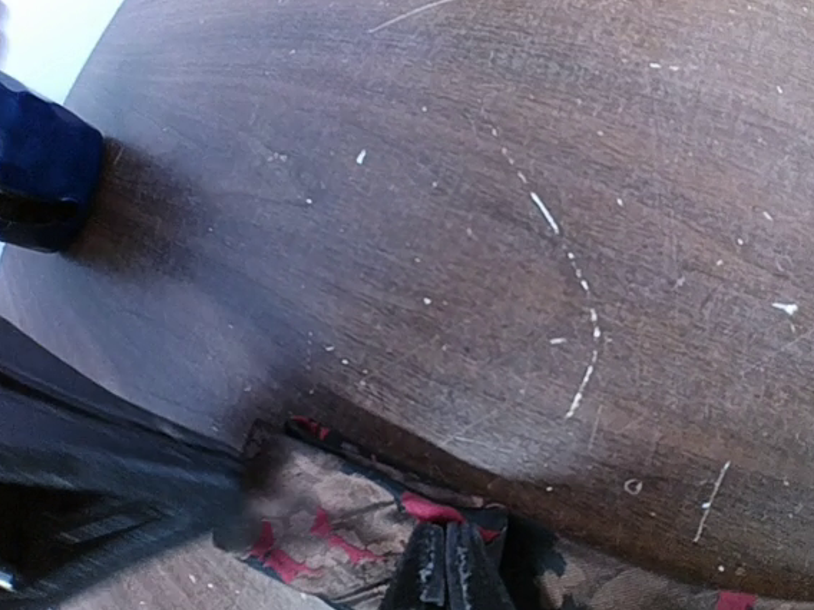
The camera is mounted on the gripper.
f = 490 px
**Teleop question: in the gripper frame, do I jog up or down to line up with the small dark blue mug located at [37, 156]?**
Up.

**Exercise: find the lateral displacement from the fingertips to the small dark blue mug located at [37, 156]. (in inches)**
Left 8.1in.

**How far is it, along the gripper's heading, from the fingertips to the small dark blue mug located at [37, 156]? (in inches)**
5.2in.

